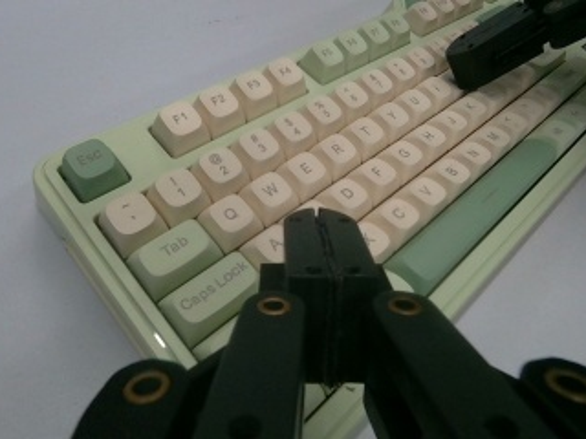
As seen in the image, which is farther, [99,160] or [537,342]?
[537,342]

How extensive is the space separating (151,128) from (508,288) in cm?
16.9

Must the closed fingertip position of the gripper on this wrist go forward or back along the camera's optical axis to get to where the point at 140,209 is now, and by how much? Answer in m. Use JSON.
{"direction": "forward", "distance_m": 0.019}

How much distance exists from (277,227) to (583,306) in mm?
143

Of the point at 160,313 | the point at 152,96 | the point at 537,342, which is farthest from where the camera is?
the point at 152,96

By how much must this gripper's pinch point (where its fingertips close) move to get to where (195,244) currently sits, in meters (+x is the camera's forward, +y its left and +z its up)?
(0.018, 0.037, -0.001)

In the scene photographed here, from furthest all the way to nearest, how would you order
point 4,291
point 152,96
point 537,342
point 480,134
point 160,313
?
point 152,96 > point 480,134 > point 537,342 > point 4,291 > point 160,313

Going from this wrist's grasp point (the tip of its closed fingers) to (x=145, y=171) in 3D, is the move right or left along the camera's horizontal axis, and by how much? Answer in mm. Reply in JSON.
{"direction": "left", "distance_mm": 61}

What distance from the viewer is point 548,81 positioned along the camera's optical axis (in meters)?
0.231

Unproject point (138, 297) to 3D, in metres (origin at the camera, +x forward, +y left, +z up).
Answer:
(0.124, 0.049, -0.025)

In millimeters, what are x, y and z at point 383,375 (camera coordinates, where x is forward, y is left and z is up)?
(68, -15, -27)

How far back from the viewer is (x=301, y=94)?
0.190 m

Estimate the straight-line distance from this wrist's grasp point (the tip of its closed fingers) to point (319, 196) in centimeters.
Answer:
4.7

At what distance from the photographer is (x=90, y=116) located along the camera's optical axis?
0.202 m

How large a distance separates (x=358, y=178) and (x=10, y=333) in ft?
0.469

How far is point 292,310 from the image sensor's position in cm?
6.9

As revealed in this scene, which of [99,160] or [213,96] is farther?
[213,96]

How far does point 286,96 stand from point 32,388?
152mm

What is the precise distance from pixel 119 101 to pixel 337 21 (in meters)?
0.172

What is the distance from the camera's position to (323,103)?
17.9 cm

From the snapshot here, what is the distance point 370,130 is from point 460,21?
0.137 meters

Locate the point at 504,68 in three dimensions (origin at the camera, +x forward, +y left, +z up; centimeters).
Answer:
(20.2, -10.5, 7.5)

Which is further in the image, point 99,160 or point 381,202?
point 381,202

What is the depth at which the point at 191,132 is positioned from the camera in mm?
156

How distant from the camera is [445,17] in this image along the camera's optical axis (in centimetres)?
24.8

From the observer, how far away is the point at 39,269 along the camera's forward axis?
0.495ft

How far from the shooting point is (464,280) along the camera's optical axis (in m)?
0.151
